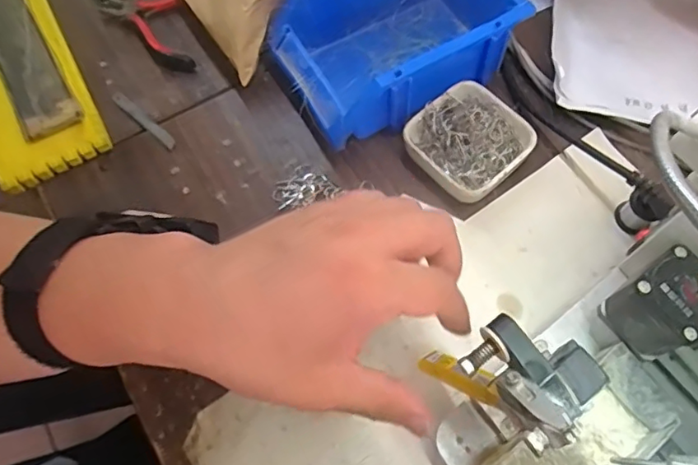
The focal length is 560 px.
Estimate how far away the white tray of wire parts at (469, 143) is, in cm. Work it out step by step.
Edge pixels: (429, 102), (506, 180)
True size ≈ 8.7 cm
Size in the image = √((506 − 429)² + (180 − 102)²) = 110 px
Depth = focal length × true size / size in the image = 560 × 8.7 / 110 = 44.3 cm
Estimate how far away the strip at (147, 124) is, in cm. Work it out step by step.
Edge pixels: (113, 94), (174, 148)
True size ≈ 6.7 cm
Size in the image = √((174 − 113)² + (148 − 94)²) = 81 px
Depth = focal length × true size / size in the image = 560 × 6.7 / 81 = 46.3 cm
